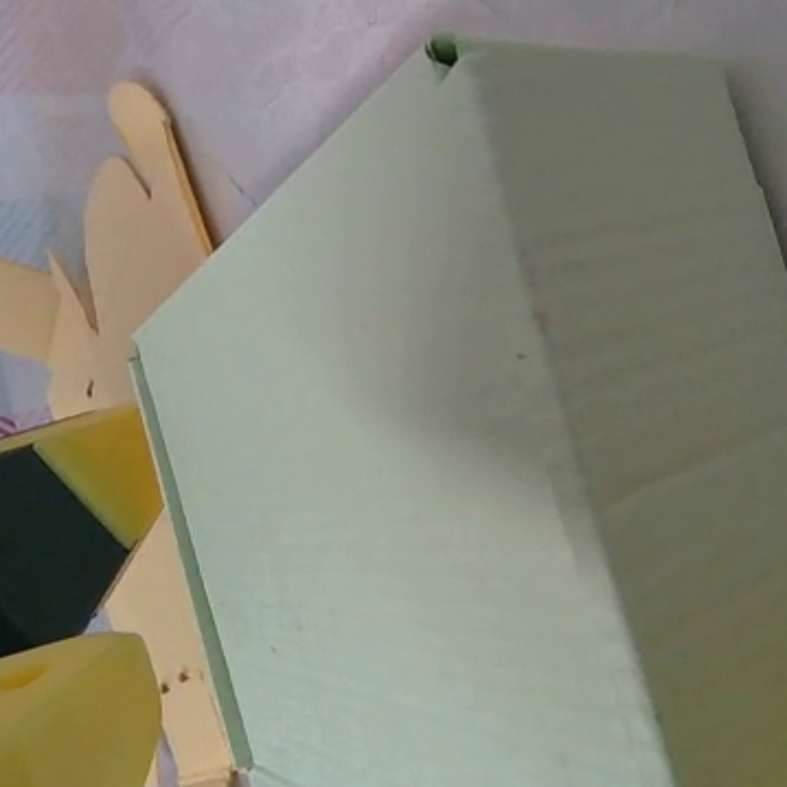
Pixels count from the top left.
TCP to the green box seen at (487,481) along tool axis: 0.9 centimetres
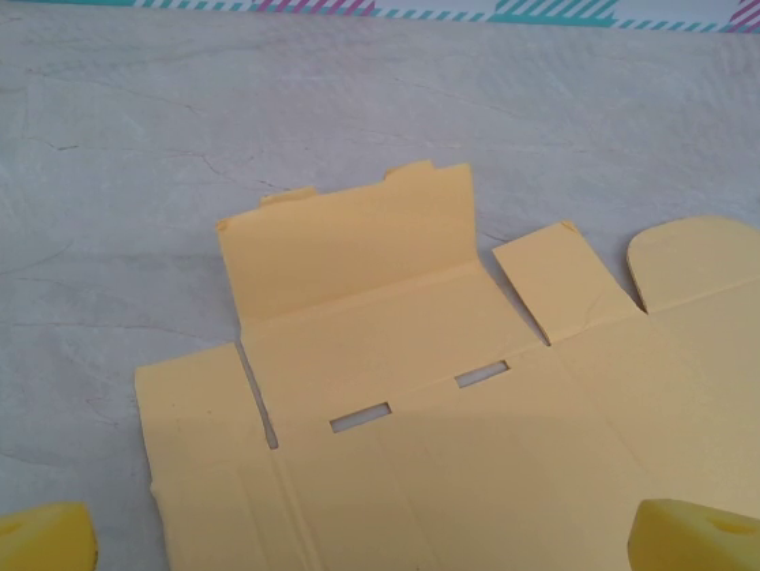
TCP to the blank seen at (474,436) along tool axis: 6.8 centimetres
